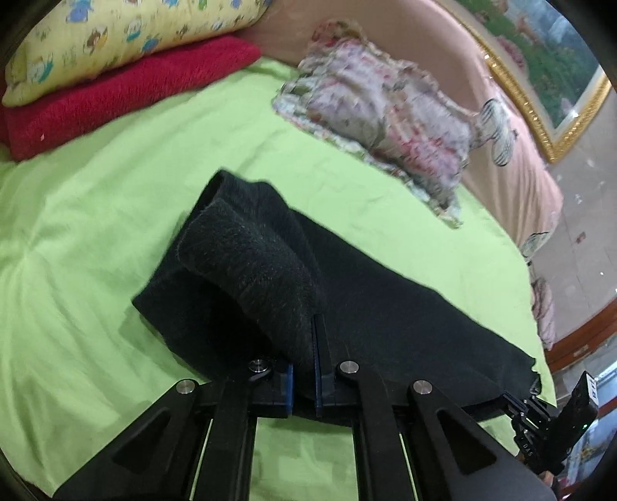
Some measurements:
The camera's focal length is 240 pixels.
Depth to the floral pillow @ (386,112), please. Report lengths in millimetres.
376 millimetres
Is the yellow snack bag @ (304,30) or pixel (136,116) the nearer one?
No yellow snack bag in view
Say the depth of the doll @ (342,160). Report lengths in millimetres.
Not found
